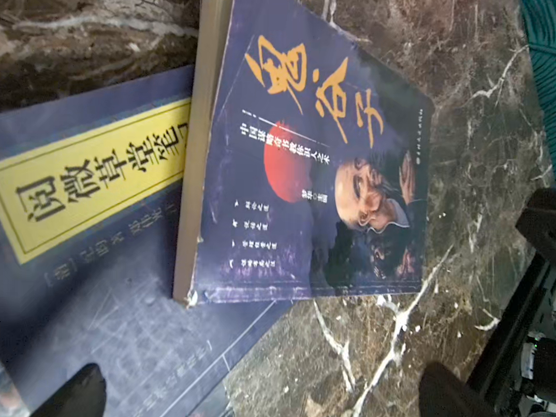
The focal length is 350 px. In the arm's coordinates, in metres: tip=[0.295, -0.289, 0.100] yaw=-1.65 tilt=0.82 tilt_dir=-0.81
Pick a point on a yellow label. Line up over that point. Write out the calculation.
Yellow label: at (70, 183)
Spot straight below the gripper: (168, 329)
Offset right in the image ~ -0.039 m
Offset up in the image ~ 0.054 m
Image right, in the arm's axes = (cos(yaw), sin(yaw)) = (cos(-1.65), sin(-1.65)) = (-0.079, -0.997)
Image up, in the arm's axes = (-sin(yaw), cos(yaw)) = (0.997, -0.079)
Move = offset right * image right + offset up * image up = -0.039 * (-0.079, -0.997) + 0.054 * (0.997, -0.079) = (0.057, 0.035) m
Goal = tip + move = (0.295, -0.289) + (0.057, 0.035) = (0.352, -0.254) m
Length of the move = sqrt(0.057**2 + 0.035**2) = 0.067 m
Lined up to begin with (within 0.02 m)? 0.067 >= 0.02, so no
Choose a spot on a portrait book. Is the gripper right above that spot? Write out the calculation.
Portrait book: at (305, 213)
Spot straight below the gripper: (168, 329)
Offset right in the image ~ 0.074 m
Offset up in the image ~ 0.046 m
Image right, in the arm's axes = (cos(yaw), sin(yaw)) = (cos(-1.65), sin(-1.65)) = (-0.079, -0.997)
Image up, in the arm's axes = (-sin(yaw), cos(yaw)) = (0.997, -0.079)
Move = offset right * image right + offset up * image up = 0.074 * (-0.079, -0.997) + 0.046 * (0.997, -0.079) = (0.040, -0.077) m
Goal = tip + move = (0.295, -0.289) + (0.040, -0.077) = (0.335, -0.366) m
Length of the move = sqrt(0.040**2 + (-0.077)**2) = 0.087 m
Lined up (within 0.02 m)? 0.087 >= 0.02, so no
